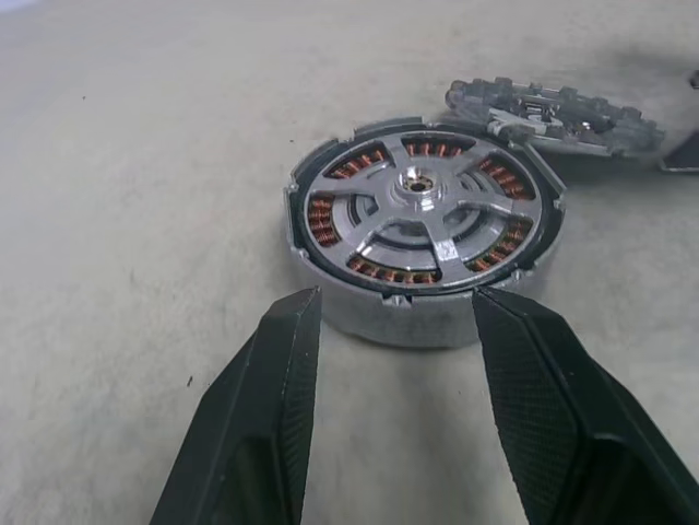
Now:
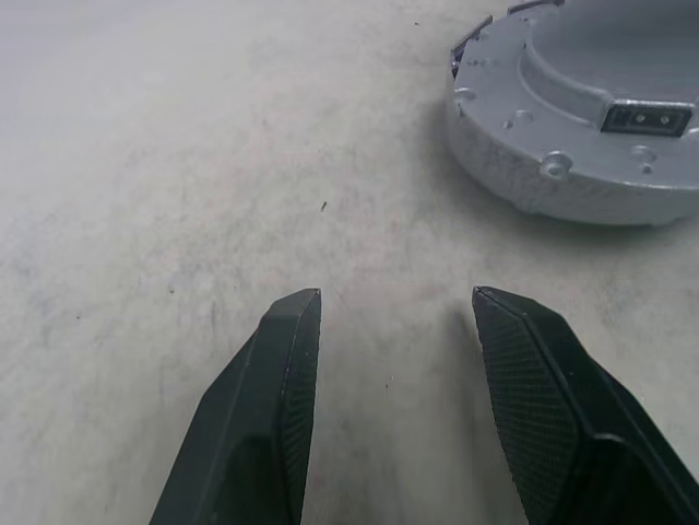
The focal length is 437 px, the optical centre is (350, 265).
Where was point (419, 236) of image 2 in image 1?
hidden
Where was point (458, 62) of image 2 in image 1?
moved
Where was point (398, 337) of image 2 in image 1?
hidden
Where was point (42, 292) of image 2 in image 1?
out of view
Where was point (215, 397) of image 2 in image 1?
on the gripper
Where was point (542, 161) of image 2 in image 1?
moved
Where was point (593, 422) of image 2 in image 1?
on the gripper
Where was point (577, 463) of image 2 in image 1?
on the gripper
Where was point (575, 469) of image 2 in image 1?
on the gripper
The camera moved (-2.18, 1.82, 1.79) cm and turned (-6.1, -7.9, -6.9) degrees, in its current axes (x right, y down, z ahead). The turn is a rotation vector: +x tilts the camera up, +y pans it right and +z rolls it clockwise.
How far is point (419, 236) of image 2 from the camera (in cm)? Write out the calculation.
Match in image 1: hidden, so can't triangulate
Depth ≈ 13.1 cm
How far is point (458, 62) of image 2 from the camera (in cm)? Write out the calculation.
Match in image 1: it moved, so can't triangulate
Depth ≈ 13.8 cm
